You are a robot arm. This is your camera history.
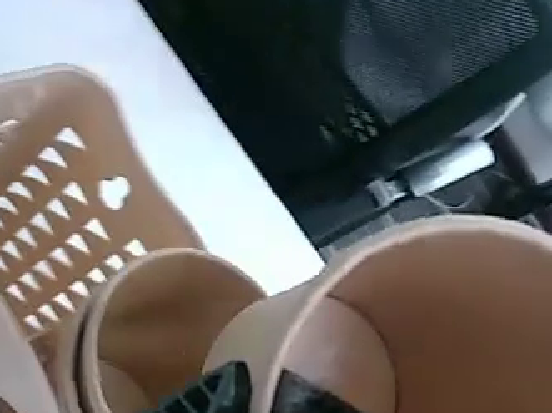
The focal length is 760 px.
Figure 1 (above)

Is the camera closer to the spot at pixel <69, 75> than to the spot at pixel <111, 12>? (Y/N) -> Y
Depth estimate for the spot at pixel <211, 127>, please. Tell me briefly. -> 20.7 inches.
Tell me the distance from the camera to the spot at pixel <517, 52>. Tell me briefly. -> 23.1 inches, roughly.
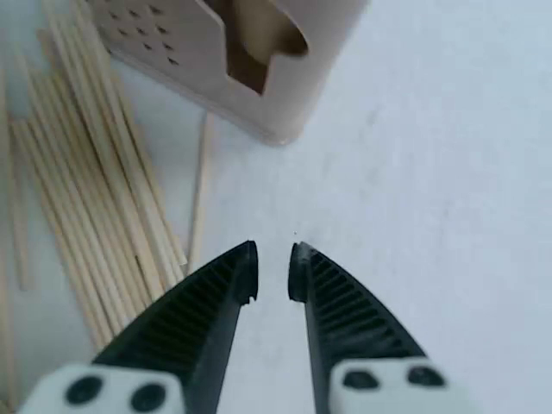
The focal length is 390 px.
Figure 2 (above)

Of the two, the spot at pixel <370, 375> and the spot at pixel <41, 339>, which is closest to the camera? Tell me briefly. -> Closer: the spot at pixel <370, 375>
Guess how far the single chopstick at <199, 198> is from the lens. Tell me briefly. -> Roughly 10.3 inches from the viewpoint.
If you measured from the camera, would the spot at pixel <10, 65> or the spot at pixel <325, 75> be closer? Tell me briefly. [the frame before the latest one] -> The spot at pixel <10, 65> is nearer the lens.
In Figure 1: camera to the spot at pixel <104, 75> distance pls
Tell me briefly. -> Close to 19.0 inches.
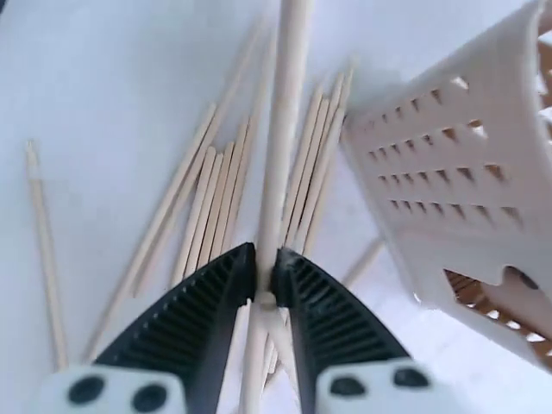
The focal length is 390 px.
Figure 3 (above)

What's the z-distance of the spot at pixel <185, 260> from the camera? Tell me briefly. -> Maybe 9.8 inches.
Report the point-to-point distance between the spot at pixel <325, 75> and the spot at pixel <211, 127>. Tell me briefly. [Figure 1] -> Estimated: 8.1 inches.
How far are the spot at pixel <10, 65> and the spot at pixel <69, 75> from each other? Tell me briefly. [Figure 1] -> roughly 7.0 inches
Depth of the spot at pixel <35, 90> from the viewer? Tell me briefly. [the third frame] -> Roughly 9.3 inches.
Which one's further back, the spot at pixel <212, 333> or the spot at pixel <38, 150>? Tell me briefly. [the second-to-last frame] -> My answer is the spot at pixel <38, 150>.
